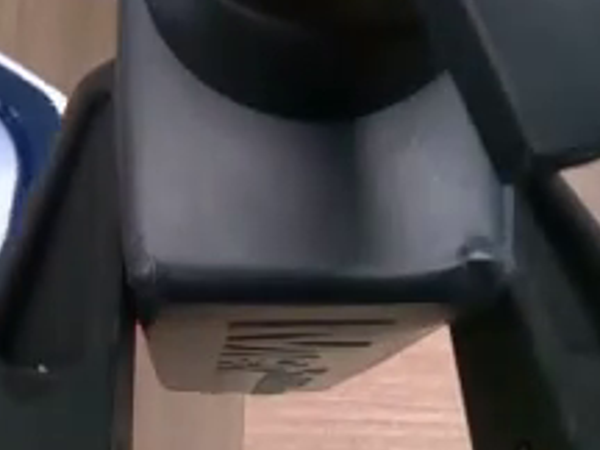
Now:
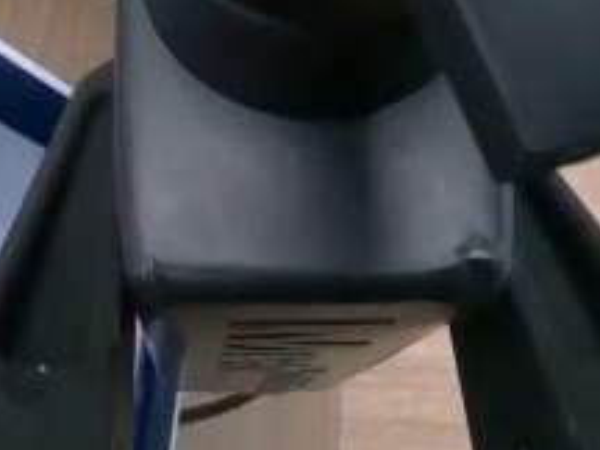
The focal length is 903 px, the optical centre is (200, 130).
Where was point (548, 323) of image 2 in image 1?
on the gripper
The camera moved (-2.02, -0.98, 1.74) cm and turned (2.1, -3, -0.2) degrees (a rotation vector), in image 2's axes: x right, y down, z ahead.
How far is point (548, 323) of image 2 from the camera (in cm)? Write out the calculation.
In image 1: it moves with the camera, so can't triangulate
Depth by eye: about 8.3 cm
